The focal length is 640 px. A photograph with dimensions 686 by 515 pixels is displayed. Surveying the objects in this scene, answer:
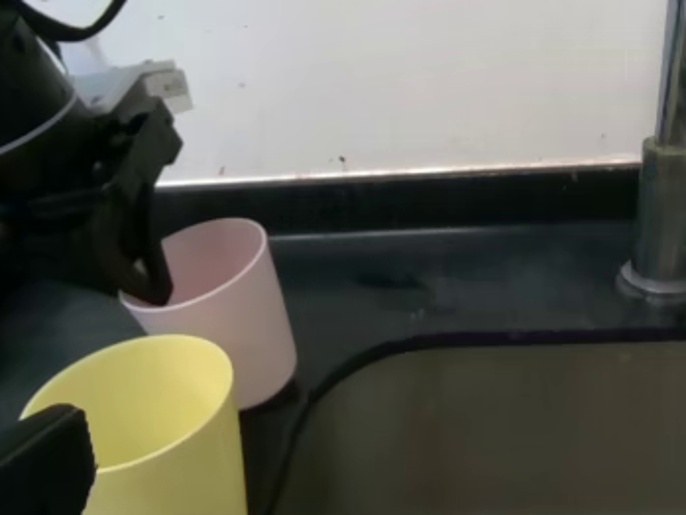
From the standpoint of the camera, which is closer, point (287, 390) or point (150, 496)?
point (150, 496)

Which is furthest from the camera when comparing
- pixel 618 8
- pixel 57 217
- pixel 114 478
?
pixel 618 8

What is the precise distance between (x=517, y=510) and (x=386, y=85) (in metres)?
0.309

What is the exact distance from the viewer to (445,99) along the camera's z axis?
480 mm

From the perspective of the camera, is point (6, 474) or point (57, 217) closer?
point (6, 474)

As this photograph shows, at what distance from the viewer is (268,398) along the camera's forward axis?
13.54 inches

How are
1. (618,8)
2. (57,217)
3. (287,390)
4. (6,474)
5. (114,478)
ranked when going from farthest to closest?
(618,8) > (287,390) > (57,217) > (114,478) > (6,474)

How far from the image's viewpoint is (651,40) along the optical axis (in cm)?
43.9

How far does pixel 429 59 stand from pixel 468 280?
6.65 inches

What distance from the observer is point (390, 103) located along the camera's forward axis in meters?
0.488

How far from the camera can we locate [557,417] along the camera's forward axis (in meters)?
0.353

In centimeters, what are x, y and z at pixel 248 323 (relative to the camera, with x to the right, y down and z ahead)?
(-4.4, 3.1, 31.1)

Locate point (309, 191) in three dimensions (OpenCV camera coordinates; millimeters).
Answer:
(-25, -52, 505)

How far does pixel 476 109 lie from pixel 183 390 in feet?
1.020

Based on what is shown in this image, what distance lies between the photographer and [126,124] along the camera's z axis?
28.2 centimetres

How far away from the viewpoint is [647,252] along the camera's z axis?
1.290 ft

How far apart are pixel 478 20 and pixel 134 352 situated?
32.9 centimetres

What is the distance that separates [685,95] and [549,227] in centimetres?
15.4

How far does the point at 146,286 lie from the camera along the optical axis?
29.7 cm

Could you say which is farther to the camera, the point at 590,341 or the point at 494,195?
the point at 494,195

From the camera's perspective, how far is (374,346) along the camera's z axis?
1.244 feet

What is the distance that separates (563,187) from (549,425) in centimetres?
19.9

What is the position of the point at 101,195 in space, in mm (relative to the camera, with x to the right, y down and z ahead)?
(-96, -25, 266)
